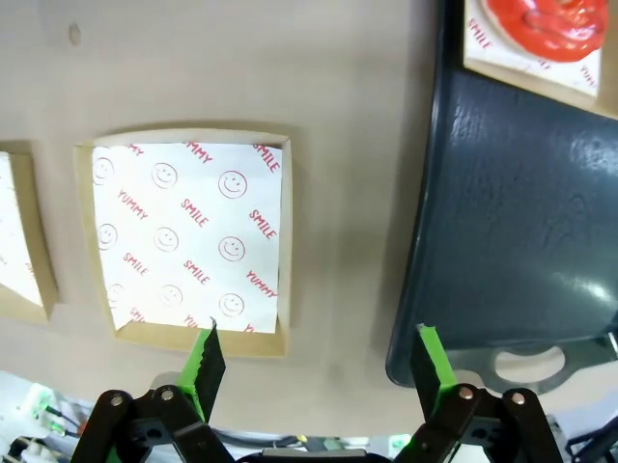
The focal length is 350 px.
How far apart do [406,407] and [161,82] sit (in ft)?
1.081

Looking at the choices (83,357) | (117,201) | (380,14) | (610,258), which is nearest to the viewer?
(380,14)

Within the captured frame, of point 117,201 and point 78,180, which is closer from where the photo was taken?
point 78,180

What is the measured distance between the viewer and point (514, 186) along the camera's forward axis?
0.200 m

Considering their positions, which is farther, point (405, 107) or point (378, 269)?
point (378, 269)

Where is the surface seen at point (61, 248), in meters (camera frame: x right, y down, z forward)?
(-0.199, 0.007, 0.231)

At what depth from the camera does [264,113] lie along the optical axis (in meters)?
0.194

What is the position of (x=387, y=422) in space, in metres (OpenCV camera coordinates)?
(0.076, 0.180, 0.305)

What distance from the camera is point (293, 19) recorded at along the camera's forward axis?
0.561 feet

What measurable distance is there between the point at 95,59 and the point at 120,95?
3.3 cm

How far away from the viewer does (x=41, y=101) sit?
0.184 metres

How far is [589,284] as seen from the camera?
0.233m

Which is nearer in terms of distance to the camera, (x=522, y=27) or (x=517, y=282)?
(x=522, y=27)

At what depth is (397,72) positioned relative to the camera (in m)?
0.182

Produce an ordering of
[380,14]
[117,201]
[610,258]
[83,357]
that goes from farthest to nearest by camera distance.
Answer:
[83,357]
[610,258]
[117,201]
[380,14]

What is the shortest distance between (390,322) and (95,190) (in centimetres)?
22.3

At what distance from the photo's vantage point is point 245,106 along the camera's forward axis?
19.2 centimetres

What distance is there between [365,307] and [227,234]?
0.109 metres

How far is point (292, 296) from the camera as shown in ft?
0.798

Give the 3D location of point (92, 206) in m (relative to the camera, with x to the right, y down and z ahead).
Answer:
(-0.136, -0.020, 0.189)

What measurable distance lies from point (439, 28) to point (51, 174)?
0.886 ft

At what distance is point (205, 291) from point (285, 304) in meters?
0.059

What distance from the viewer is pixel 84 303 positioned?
252 mm
